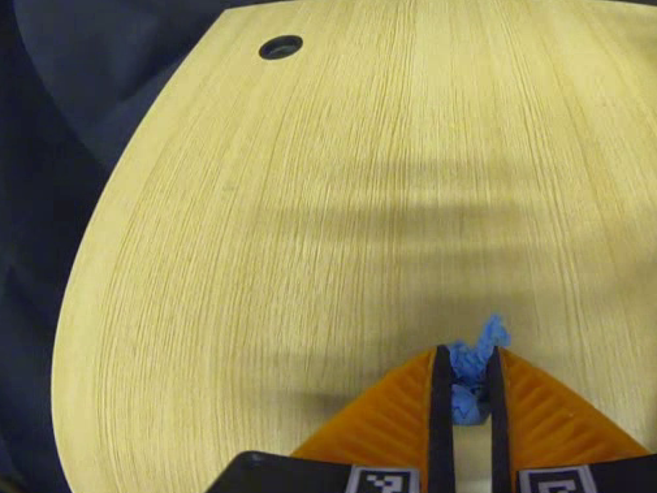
distance from camera to the spot at pixel (320, 16)? Roughly is fine. 37 centimetres
Estimate the camera's range to the spot at pixel (648, 44). Roughly is fine. 26 centimetres
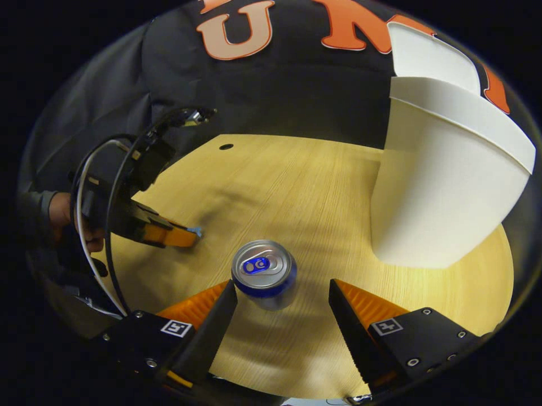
distance from camera to the spot at pixel (303, 173)? Roughly is fine. 45 centimetres
Estimate the camera's range to the spot at pixel (216, 232). Roughly is fine. 34 centimetres
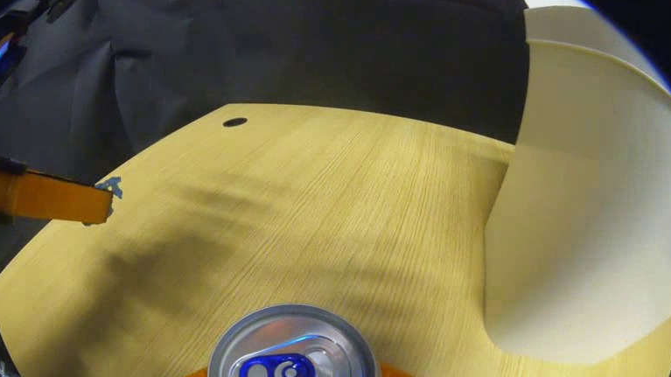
distance from camera to the spot at pixel (276, 211)? Roughly is fine. 34 centimetres
Estimate the camera's range to the spot at pixel (462, 310). Roughly is fine. 23 centimetres
